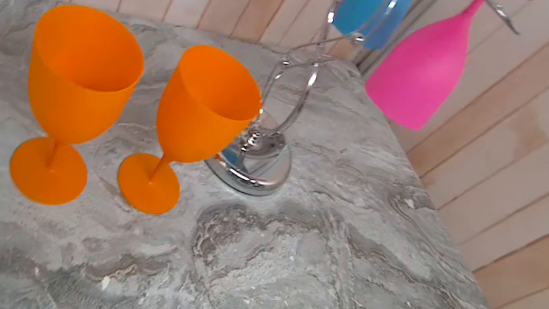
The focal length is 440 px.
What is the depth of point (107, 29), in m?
0.36
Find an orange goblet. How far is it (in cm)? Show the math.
Position in the image: (86, 66)
Opposite edges: (60, 203), (97, 10)
Apparent span = √((97 - 60)² + (203 - 10)²) = 197 px
True span ≈ 18.5 cm
Depth = focal length × true span / apparent span = 440 × 18.5 / 197 = 41.3 cm
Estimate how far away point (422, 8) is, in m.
0.87
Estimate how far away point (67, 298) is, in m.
0.39
